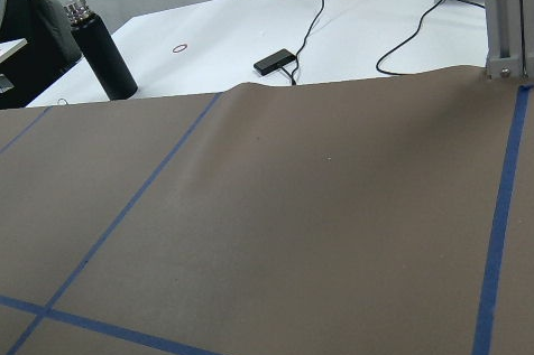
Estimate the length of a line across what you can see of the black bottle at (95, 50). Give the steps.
Physical size ~ 6.7 cm
Opposite edges: (84, 57), (112, 41)
Size in the image = sqrt((112 - 84)**2 + (57 - 41)**2) = 32 px
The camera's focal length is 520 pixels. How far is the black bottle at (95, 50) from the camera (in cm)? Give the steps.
Depth = focal length * physical size / size in the image = 520 * 6.7 / 32 = 108.9 cm
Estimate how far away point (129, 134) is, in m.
0.769
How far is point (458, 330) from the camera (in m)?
0.352
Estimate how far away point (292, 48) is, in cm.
105.2
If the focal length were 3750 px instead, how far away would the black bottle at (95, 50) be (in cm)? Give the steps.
Depth = focal length * physical size / size in the image = 3750 * 6.7 / 32 = 785.2 cm
